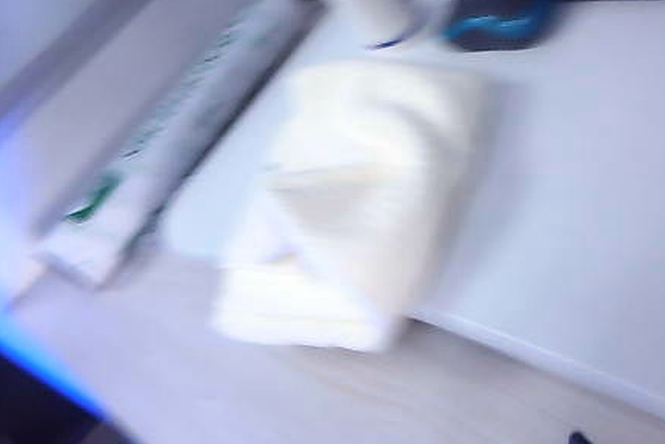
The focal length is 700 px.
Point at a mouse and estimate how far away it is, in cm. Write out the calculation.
Pixel: (508, 13)
Endpoints: (450, 13), (553, 13)
Size in pixels = 553 - 450 = 103 px
True size ≈ 7.6 cm
Distance from the camera = focal length · true size / size in pixels = 700 · 7.6 / 103 = 51.7 cm
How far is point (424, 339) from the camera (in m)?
0.445
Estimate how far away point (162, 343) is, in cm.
58.1
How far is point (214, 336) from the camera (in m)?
0.552
